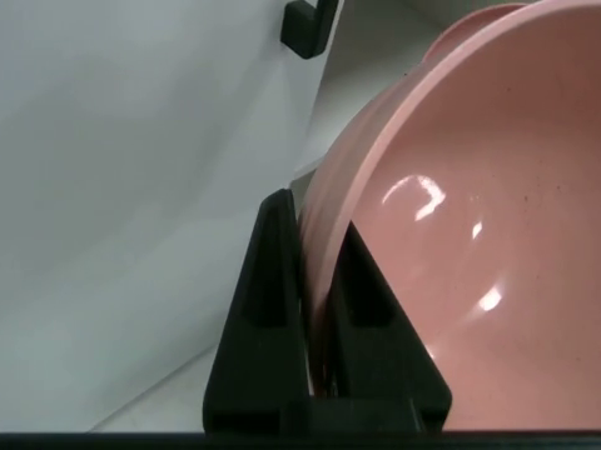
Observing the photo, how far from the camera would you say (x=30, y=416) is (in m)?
0.31

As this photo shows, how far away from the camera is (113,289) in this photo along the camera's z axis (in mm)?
270

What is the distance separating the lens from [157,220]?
250 millimetres

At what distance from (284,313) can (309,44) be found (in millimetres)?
152

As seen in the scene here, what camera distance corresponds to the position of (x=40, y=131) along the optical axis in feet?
0.51

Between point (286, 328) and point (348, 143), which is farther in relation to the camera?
point (348, 143)

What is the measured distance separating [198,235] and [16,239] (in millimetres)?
128

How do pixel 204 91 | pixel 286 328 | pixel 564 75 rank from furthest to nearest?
pixel 204 91
pixel 564 75
pixel 286 328

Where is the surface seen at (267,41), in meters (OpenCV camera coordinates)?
(-0.017, -0.093, 0.209)

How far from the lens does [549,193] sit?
15.9 cm

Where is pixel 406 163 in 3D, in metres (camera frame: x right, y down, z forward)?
(0.037, -0.022, 0.149)

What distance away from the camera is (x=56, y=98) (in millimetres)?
152

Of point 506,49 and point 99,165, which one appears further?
point 99,165

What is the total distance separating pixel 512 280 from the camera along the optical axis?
169mm

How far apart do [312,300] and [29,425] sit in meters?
0.36

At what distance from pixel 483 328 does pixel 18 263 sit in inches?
8.57

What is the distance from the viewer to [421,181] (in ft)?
0.51

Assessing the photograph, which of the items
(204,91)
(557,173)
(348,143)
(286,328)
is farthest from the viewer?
(204,91)

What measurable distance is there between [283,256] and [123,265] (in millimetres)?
200

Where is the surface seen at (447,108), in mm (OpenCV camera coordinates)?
(47, -38, 136)

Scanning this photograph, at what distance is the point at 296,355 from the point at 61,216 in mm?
173

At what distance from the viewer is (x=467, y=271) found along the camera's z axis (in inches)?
6.67
